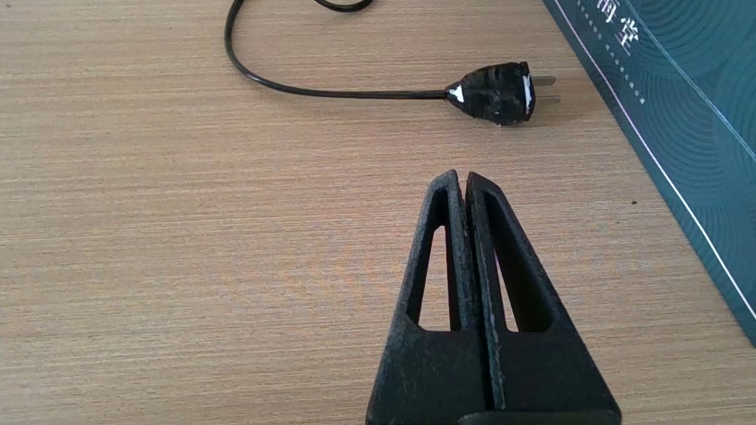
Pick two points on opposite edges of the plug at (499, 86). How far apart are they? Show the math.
Actual size ~ 3.0 cm
Opposite edges: (494, 65), (509, 124)
Size in the image = sqrt((509 - 494)**2 + (124 - 65)**2) = 61 px
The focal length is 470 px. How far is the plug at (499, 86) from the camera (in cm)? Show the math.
Distance = focal length * actual size / size in the image = 470 * 3.0 / 61 = 23.1 cm
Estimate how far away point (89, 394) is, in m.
0.18
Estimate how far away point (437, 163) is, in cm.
23.5
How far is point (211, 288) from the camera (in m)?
0.20
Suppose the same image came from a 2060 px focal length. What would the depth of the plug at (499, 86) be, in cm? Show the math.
Distance = focal length * actual size / size in the image = 2060 * 3.0 / 61 = 101.3 cm
